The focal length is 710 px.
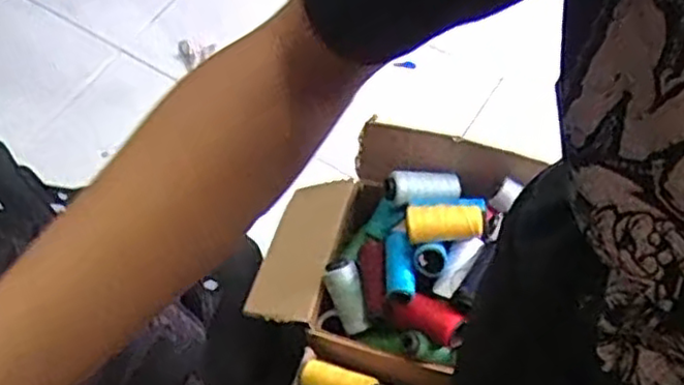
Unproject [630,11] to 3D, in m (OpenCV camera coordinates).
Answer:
(0.108, -0.067, 0.266)

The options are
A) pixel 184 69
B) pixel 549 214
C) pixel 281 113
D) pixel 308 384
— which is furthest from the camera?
pixel 184 69

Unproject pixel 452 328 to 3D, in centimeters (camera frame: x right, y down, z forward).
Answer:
(15.1, 18.6, 98.0)

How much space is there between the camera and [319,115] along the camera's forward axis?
339mm

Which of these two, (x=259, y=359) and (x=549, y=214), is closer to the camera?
(x=549, y=214)

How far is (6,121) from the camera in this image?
1516mm

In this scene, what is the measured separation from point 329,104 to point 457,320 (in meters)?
0.69

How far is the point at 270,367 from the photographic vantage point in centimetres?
114.6

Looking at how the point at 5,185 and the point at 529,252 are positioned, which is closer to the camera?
the point at 529,252

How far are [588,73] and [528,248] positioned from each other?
0.696ft

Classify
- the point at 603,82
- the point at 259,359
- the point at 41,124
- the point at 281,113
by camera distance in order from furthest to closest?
the point at 41,124 → the point at 259,359 → the point at 281,113 → the point at 603,82

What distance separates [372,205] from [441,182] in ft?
0.42

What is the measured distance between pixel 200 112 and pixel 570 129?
0.546 feet

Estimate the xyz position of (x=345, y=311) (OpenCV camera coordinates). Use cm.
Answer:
(0.5, 17.6, 106.0)

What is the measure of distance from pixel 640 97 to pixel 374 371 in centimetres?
82.9

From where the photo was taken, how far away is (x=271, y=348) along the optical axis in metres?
1.14

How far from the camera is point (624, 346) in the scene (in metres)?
0.41

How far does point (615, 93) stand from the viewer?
0.30 metres

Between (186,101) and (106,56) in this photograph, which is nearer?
(186,101)

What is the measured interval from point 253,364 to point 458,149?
462mm

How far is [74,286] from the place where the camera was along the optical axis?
0.27 m

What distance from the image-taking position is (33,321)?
25.9 cm

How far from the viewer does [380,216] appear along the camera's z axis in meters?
1.12
